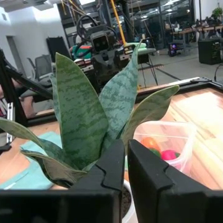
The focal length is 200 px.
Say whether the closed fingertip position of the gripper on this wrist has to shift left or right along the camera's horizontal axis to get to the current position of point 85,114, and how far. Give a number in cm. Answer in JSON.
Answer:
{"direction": "left", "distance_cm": 3.1}

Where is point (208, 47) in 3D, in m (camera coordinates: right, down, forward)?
(1.980, -1.288, 4.110)

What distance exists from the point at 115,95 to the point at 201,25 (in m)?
4.675

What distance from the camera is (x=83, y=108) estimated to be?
170mm

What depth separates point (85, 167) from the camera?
18.9 cm

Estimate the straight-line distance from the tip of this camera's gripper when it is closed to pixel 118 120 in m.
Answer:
0.100

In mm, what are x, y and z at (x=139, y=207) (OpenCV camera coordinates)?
(12, 40, 85)

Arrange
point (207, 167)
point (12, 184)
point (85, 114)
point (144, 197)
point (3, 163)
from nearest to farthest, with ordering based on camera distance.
point (144, 197), point (85, 114), point (207, 167), point (12, 184), point (3, 163)

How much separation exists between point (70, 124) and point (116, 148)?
0.293 feet

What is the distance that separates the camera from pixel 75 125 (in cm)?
17.6

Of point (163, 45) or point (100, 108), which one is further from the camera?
point (163, 45)

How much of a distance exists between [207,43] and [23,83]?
4241 mm

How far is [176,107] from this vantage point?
0.659m

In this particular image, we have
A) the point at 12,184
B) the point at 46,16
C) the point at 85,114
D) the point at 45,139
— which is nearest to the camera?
the point at 85,114

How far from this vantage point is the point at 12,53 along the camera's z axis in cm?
418.5

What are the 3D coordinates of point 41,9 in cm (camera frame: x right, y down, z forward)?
(-144.5, -211.1, 414.7)

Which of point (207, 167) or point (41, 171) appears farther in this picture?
point (41, 171)

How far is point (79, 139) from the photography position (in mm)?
183

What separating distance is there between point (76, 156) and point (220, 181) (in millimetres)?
258

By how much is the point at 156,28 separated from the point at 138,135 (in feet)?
14.647

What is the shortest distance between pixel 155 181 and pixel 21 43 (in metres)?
4.810

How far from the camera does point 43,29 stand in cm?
423.1

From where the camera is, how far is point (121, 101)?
213mm

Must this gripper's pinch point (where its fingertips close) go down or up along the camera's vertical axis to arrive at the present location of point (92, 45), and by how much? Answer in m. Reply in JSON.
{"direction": "up", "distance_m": 0.210}

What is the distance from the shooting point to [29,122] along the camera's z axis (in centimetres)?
79.1

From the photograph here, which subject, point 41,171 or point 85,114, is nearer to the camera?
point 85,114

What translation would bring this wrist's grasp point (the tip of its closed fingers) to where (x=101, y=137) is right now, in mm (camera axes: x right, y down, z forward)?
(-19, 6, 86)
